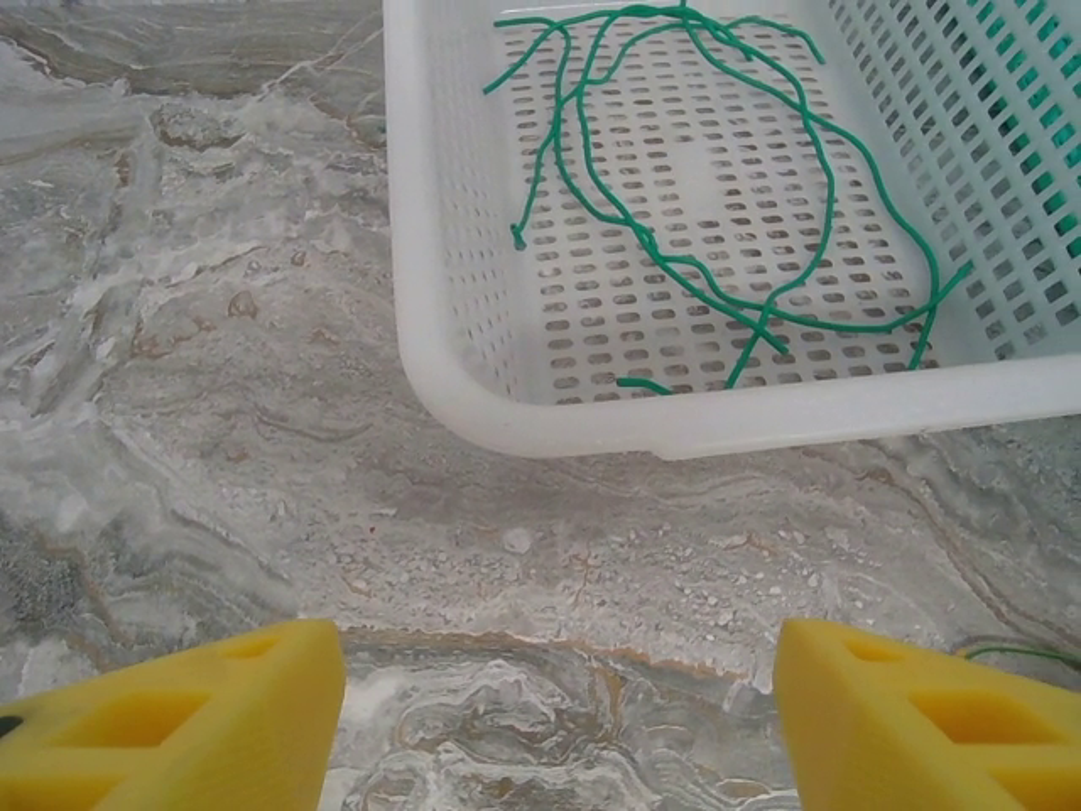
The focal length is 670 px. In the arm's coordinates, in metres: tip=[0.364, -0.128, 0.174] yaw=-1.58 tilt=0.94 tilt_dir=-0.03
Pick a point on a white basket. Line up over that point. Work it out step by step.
White basket: pixel (424, 338)
Spot straight below the gripper: (545, 717)
Offset right in the picture ≈ -0.034 m
Offset up in the picture ≈ 0.085 m
Picture right, in the arm's axes = (cos(yaw), sin(yaw)) = (cos(-1.58), sin(-1.58)) = (-0.009, -1.000)
Picture up, in the arm's axes = (-sin(yaw), cos(yaw)) = (1.000, -0.009)
Move = offset right · picture right + offset up · picture up = -0.034 · (-0.009, -1.000) + 0.085 · (1.000, -0.009) = (0.085, 0.033) m
New position = tip + move = (0.364, -0.128) + (0.085, 0.033) = (0.449, -0.095) m
Distance to move = √(0.085² + 0.033²) = 0.091 m
Lined up before moving (within 0.02 m)? 0.091 ≥ 0.02, so no
